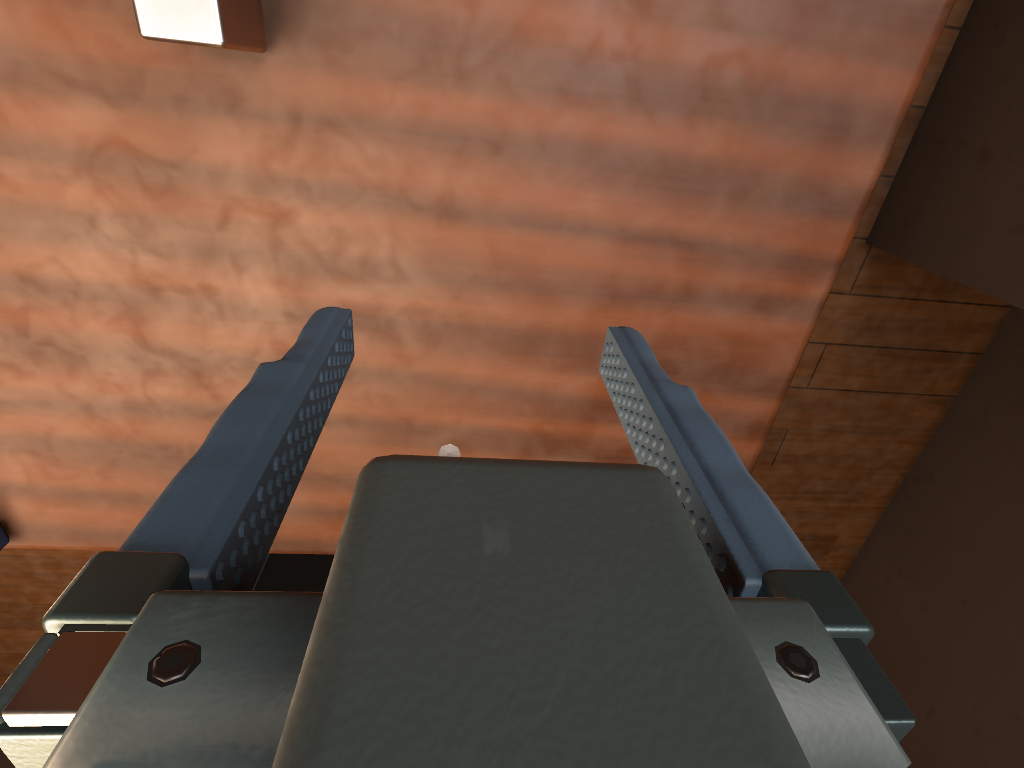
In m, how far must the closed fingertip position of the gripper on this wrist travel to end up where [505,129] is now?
0.217

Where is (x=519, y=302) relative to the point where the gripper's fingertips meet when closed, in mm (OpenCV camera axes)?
(16, -47, 219)

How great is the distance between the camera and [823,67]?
320mm

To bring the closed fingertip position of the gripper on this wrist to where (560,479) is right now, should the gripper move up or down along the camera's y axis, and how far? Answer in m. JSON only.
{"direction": "down", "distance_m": 0.023}

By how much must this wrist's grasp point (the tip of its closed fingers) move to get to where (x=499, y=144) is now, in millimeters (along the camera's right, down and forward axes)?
(2, -140, 163)

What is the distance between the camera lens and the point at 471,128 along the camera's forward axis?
32.5 cm

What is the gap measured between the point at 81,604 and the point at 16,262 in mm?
417

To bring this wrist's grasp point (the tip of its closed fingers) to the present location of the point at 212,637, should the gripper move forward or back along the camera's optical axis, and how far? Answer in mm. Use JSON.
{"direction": "back", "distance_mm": 113}

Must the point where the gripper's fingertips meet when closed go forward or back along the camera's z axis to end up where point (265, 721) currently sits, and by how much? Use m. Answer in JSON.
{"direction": "back", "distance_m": 0.120}

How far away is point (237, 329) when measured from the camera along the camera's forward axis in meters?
0.384

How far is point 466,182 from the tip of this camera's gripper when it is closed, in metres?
0.212

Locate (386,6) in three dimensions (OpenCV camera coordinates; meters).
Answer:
(-0.071, -0.214, 0.291)

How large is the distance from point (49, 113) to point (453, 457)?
41.0 centimetres

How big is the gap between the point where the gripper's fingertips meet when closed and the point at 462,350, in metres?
0.239

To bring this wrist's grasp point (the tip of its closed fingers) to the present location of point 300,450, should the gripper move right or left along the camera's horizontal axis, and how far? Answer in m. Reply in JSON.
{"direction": "left", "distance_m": 0.036}

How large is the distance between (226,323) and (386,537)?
0.400m

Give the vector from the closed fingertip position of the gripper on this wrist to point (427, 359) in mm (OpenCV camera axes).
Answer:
(-57, -5, 239)

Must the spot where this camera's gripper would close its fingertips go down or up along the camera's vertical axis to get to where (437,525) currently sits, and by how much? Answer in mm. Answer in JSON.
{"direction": "down", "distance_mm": 26}

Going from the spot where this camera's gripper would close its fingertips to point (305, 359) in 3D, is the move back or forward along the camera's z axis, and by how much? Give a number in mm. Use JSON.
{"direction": "back", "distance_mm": 40}

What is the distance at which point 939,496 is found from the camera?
142.3cm
